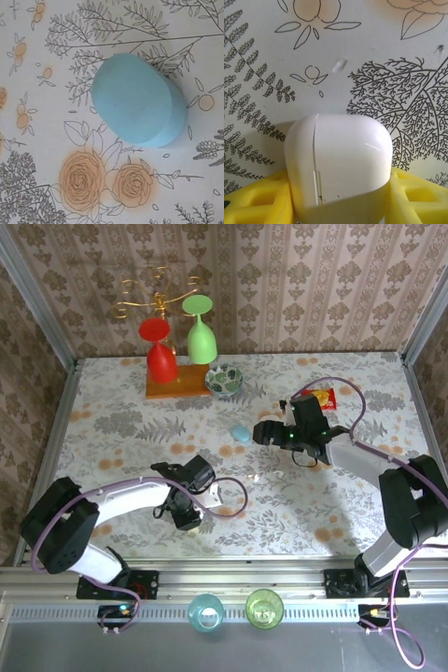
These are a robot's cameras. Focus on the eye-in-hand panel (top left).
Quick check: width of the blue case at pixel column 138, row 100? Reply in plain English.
The blue case at pixel column 138, row 100 is approximately 4.0 centimeters in width.
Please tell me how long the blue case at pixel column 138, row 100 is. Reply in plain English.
The estimated length of the blue case at pixel column 138, row 100 is 6.1 centimeters.
